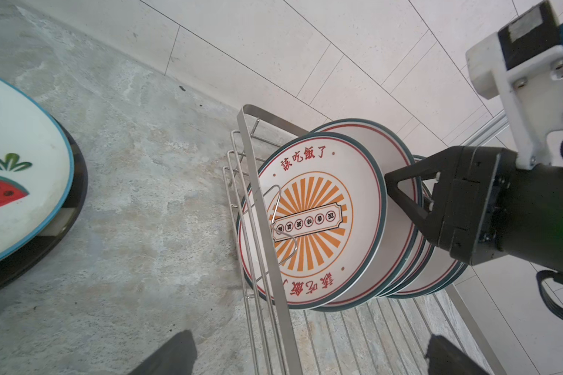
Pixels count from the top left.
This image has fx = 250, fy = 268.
Q: how far are the fingertips from the dark plate at <29, 260>? [centimetres] -> 20.4 centimetres.
